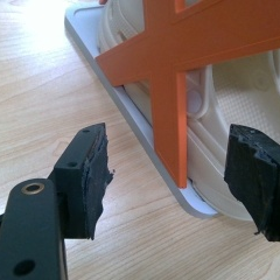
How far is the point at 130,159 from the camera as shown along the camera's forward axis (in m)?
0.212

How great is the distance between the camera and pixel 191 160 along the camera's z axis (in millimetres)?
187

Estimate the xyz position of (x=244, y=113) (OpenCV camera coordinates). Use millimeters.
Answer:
(87, -22, 210)

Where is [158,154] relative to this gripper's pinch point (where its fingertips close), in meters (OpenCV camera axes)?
(0.004, 0.010, 0.093)

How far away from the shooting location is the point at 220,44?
0.400 ft

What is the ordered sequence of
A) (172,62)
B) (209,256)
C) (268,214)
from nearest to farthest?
(268,214), (172,62), (209,256)

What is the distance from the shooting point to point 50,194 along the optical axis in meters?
0.069

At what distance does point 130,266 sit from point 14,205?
0.129 meters

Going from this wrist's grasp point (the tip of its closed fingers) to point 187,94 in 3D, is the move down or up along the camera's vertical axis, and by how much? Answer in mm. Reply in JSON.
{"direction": "up", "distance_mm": 33}

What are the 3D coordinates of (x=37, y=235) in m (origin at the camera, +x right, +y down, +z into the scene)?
(-0.022, 0.021, 0.055)

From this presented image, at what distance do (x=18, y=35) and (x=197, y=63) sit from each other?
19.8cm

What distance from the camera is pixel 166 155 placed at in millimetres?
195

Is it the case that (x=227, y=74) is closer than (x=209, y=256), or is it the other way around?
(x=209, y=256)

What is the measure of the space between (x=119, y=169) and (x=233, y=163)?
12.1 centimetres

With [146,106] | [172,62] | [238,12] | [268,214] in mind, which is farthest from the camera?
[146,106]

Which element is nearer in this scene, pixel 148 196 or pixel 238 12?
pixel 238 12

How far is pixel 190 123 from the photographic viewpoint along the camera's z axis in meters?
0.180

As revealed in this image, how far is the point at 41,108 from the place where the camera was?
0.706ft

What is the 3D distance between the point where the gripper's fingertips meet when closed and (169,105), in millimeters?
65

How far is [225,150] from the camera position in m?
0.165

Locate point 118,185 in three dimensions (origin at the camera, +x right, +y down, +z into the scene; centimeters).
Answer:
(-1.7, 3.6, 19.8)

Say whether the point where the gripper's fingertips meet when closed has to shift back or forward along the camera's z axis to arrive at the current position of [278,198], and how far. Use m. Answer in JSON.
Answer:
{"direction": "back", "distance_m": 0.037}

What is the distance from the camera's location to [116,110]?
234mm

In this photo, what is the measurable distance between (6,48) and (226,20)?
209 millimetres

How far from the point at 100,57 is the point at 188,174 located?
13.0cm

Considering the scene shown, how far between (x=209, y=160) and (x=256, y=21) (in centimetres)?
9.5
